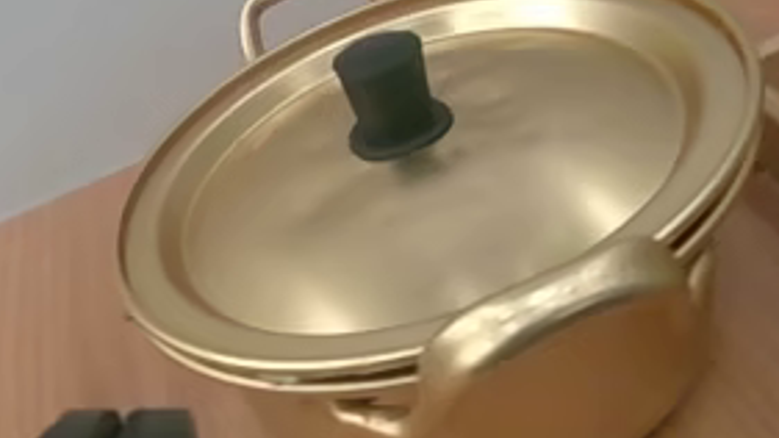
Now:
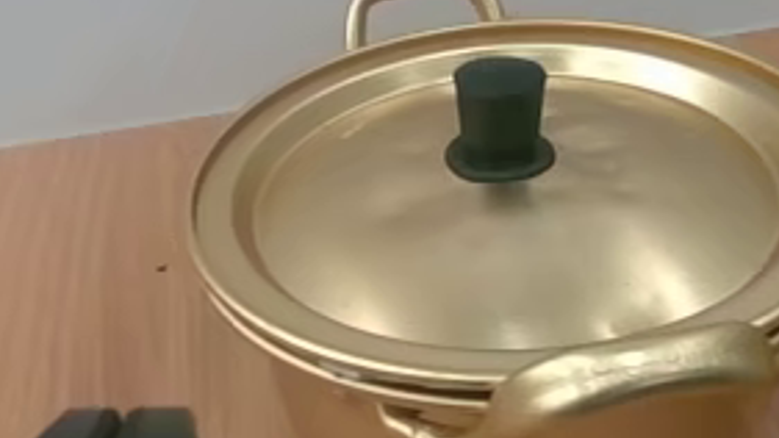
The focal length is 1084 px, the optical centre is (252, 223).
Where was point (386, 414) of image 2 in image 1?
[339, 409]
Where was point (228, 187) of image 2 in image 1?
[151, 229]
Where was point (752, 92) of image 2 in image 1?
[632, 5]
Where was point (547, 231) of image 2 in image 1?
[458, 191]
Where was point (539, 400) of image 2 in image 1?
[458, 360]
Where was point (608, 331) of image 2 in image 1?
[526, 274]
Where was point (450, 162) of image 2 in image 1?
[354, 148]
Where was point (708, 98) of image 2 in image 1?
[591, 21]
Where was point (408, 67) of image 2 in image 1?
[301, 68]
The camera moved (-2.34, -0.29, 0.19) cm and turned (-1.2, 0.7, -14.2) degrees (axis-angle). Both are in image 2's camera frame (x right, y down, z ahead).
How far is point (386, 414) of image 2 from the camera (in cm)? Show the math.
Match in image 1: (339, 409)
Lens distortion: small
With the camera's turn undone = (339, 409) rotated by (1.2, -0.7, 14.2) degrees = (280, 400)
Disparity in x = 280 − 386 = -106 px
Pixels from centre = 280 − 252 = 28 px
Depth = (focal length × move right − pixels from centre × move ahead) ÷ disparity = (1084 × (-2.34) − 28 × 0.19) ÷ (-106) = (-2536.56 − 5.32) ÷ (-106) = -2541.88 ÷ (-106) = 24.0 cm
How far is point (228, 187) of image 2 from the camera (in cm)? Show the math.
Match in image 1: (151, 229)
Lens distortion: small
With the camera's turn undone = (151, 229) rotated by (1.2, -0.7, 14.2) degrees = (142, 180)
Disparity in x = 142 − 228 = -86 px
Pixels from centre = 142 − 252 = -110 px
Depth = (focal length × move right − pixels from centre × move ahead) ÷ disparity = (1084 × (-2.34) − (-110) × 0.19) ÷ (-86) = (-2536.56 − (-20.9)) ÷ (-86) = -2515.66 ÷ (-86) = 29.3 cm
